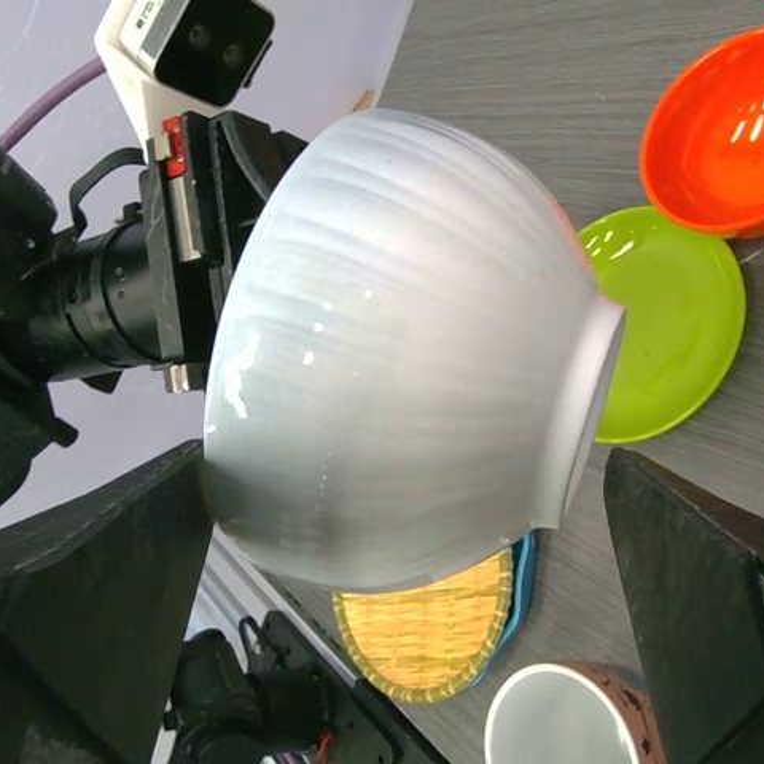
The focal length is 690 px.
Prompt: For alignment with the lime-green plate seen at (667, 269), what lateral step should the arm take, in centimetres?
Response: Right by 15.4 centimetres.

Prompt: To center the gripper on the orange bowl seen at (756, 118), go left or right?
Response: Right.

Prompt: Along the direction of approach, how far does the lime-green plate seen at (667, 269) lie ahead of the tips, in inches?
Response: 9.5 inches.

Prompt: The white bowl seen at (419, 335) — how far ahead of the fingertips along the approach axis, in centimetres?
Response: 0.6 centimetres.

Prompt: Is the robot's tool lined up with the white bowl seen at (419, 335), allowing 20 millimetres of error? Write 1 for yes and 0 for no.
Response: 0

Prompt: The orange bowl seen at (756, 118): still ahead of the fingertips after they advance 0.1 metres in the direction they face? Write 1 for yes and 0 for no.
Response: 1

